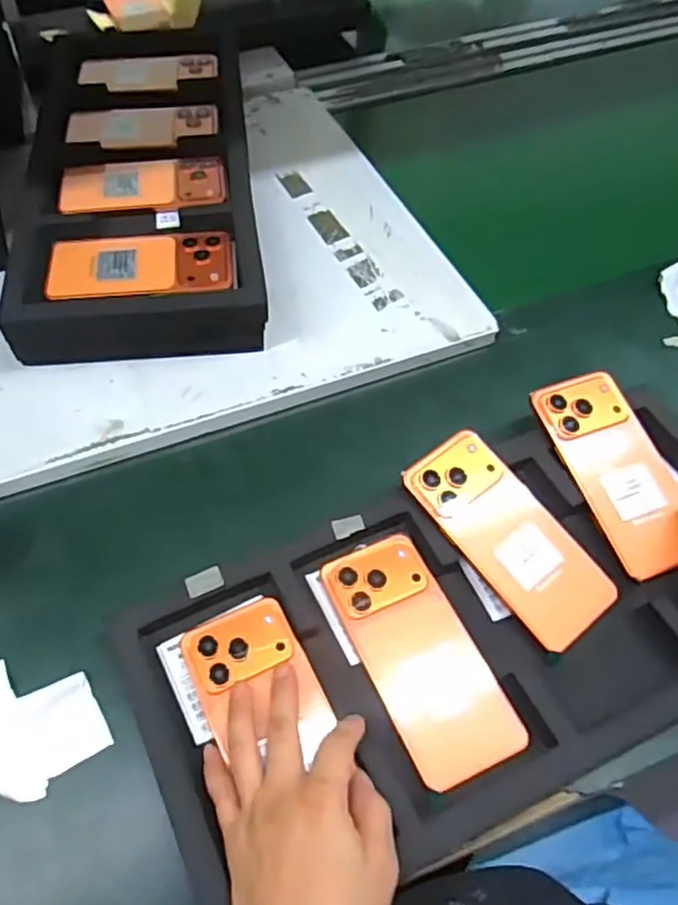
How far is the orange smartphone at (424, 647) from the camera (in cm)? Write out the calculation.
Opposite edges: (363, 546), (481, 773)
Real span across the view: about 17.7 cm
Apparent span = sqrt((481 - 363)^2 + (773 - 546)^2) = 256 px
Focal length: about 650 px
Depth = focal length * real span / apparent span = 650 * 17.7 / 256 = 44.9 cm
